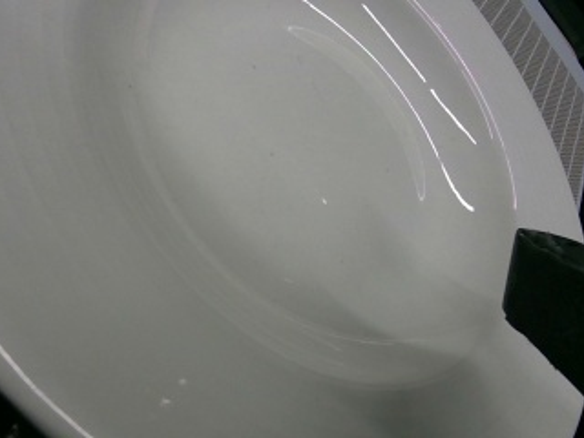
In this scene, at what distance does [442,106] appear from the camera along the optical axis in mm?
166

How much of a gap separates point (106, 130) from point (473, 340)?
0.353 feet

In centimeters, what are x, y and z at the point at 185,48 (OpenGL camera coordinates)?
(-3.2, 5.1, -11.7)

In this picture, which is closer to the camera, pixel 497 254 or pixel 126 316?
pixel 126 316

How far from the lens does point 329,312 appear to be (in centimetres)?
11.0

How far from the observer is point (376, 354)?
4.09 inches

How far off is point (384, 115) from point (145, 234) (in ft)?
0.368

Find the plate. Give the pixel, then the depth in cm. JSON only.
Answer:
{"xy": [207, 199], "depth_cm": 10.8}

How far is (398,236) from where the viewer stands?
5.46 inches

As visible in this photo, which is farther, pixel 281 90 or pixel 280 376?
pixel 281 90

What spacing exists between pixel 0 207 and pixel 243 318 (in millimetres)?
48

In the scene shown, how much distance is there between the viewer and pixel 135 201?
0.288ft

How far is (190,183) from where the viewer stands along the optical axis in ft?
0.349

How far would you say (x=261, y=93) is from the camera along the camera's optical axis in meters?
0.131

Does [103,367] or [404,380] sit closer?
[103,367]

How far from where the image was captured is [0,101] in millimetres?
68

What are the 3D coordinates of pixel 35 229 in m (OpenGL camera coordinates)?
(-0.042, -0.002, -0.064)

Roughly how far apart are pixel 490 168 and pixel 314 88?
7.7cm
